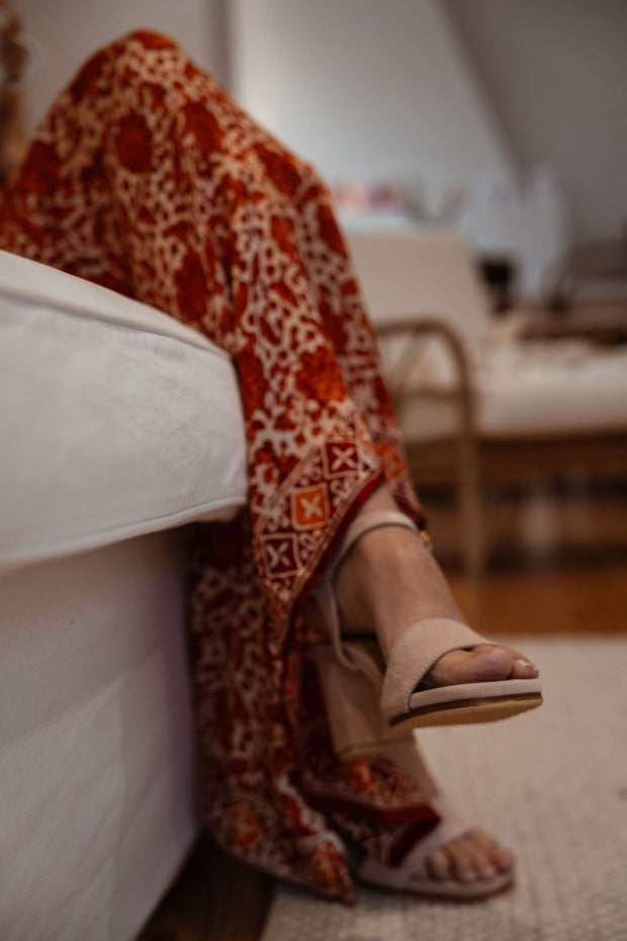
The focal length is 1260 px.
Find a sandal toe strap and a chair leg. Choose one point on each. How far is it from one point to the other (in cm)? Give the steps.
Sandal toe strap: pixel (421, 658), depth: about 100.9 cm
Chair leg: pixel (471, 511), depth: about 256.0 cm
Gap in the image plane: about 24.5 cm
Depth gap = 256.0 - 100.9 = 155.1 cm
Straight-line distance = sqrt(gap in the image plane^2 + depth gap^2) = sqrt(24.5^2 + 155.1^2) = 157.0 cm
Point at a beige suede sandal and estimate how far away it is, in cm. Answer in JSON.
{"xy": [416, 658], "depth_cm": 101.3}
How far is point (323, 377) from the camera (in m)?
1.156
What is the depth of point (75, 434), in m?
0.816
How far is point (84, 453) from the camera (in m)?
0.822
